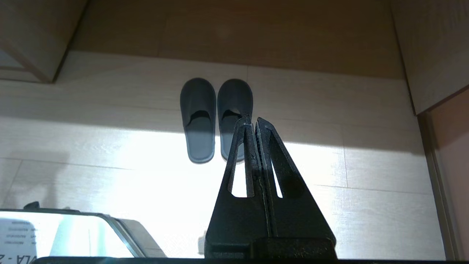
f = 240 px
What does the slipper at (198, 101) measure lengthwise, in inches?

10.6 in.

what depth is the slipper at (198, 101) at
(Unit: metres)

0.681 m.

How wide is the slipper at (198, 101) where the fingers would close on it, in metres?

0.098 m.

